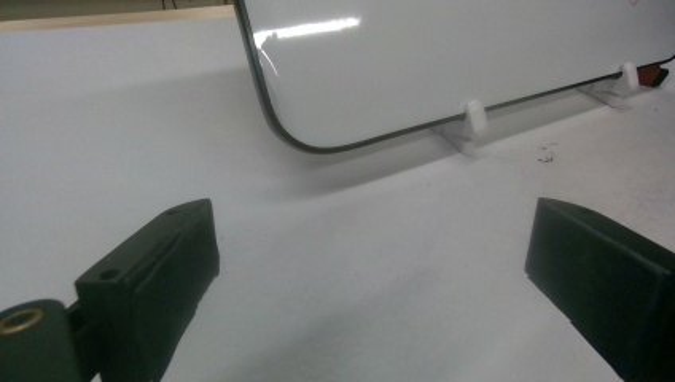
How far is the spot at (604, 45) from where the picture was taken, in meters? About 0.268m.
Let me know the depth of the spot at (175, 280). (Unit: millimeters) About 71mm.
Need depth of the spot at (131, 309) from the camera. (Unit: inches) About 2.3in.
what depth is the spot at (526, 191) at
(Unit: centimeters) About 21.7cm.
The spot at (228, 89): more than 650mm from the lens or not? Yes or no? No.
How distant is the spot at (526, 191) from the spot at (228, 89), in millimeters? About 225mm.
